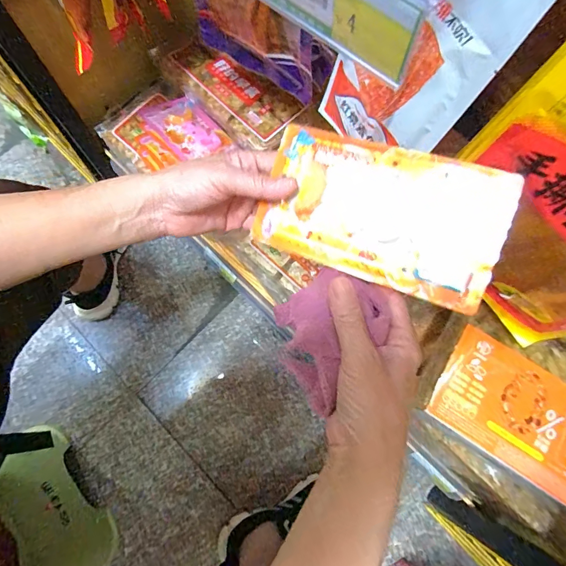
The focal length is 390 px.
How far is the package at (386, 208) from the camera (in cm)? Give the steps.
Edges: (273, 165), (505, 243)
True span ≈ 18.0 cm
Span in pixels = sqrt((505 - 273)^2 + (243 - 165)^2) = 245 px
Distance = focal length * true span / span in pixels = 390 * 18.0 / 245 = 28.7 cm
